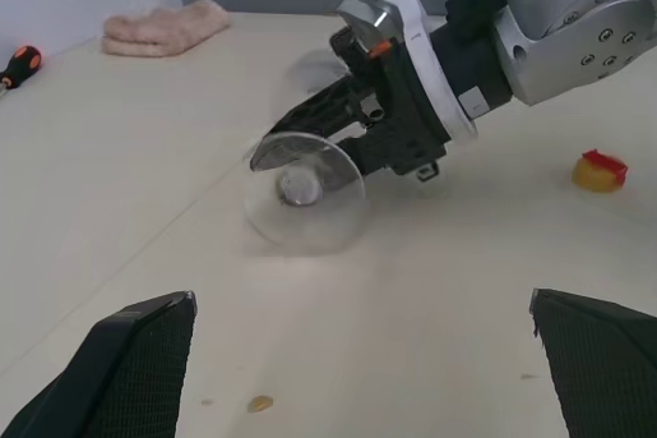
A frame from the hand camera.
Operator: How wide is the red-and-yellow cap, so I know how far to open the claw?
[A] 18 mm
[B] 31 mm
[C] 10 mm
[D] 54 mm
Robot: [B]
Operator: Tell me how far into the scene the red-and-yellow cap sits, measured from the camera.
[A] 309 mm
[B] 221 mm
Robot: [A]
